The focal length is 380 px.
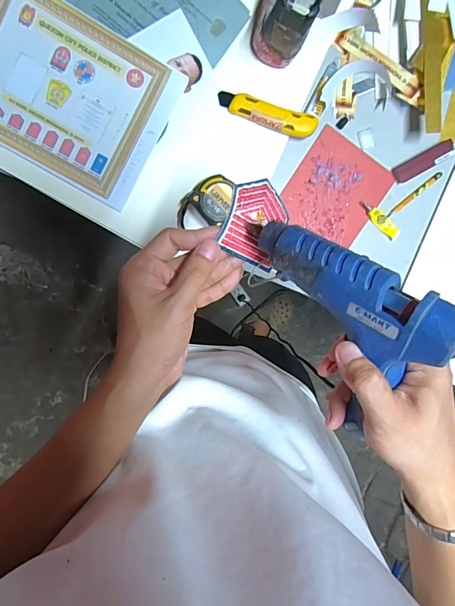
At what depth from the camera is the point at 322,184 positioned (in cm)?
58.9

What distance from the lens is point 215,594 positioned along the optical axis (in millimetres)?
205

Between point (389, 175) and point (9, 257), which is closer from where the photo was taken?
point (389, 175)

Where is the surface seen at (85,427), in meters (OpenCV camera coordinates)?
(-0.105, 0.092, 0.281)

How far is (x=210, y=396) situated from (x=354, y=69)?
521 millimetres

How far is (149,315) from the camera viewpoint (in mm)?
275

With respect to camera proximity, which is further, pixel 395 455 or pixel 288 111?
pixel 288 111

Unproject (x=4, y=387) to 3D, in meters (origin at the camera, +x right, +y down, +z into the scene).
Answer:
(-0.787, 0.297, 1.343)

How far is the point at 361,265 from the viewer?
240 mm

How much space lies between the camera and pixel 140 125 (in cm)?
54.7

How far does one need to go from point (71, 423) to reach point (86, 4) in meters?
0.555

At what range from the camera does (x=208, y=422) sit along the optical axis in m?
0.355

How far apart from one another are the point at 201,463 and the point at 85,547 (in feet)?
0.359

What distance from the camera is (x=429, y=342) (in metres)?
0.215

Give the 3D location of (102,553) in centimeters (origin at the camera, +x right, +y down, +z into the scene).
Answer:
(-7.1, 14.4, 21.9)

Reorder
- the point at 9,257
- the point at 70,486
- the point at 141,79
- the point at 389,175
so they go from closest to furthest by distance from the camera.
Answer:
the point at 70,486
the point at 141,79
the point at 389,175
the point at 9,257

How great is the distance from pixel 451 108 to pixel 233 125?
33.9 centimetres

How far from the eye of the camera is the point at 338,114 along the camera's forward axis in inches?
22.77

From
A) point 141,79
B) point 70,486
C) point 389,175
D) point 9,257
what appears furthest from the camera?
point 9,257

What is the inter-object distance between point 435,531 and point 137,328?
25.3cm

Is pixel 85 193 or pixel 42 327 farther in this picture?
pixel 42 327

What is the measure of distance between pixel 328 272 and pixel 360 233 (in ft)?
1.296

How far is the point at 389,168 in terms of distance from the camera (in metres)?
0.593
